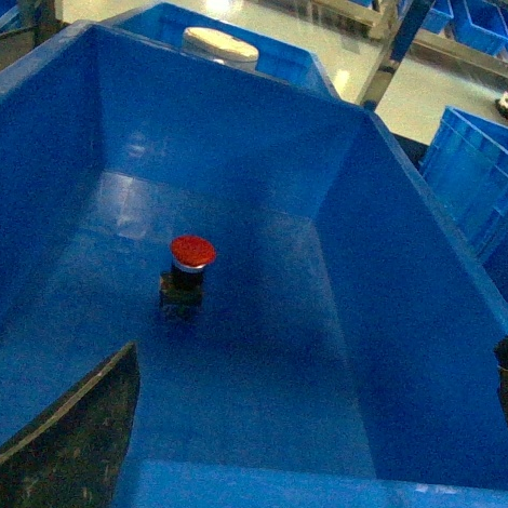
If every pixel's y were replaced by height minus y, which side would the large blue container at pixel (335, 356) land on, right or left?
Right
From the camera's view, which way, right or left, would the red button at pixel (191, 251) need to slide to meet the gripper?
Right
